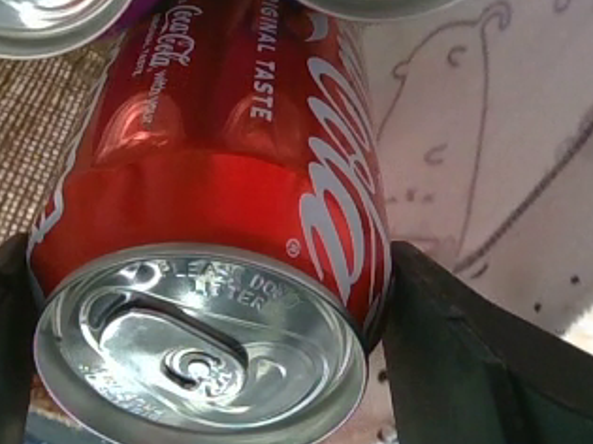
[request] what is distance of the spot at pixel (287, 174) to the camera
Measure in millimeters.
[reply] I'd say 115 millimeters.
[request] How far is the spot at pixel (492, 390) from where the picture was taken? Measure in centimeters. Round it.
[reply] 8 centimeters from the camera.
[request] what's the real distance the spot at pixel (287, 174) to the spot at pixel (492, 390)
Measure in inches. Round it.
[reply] roughly 2 inches
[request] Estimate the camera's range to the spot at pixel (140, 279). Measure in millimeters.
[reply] That's 110 millimeters.
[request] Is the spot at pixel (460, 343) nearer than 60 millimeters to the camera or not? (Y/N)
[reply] N
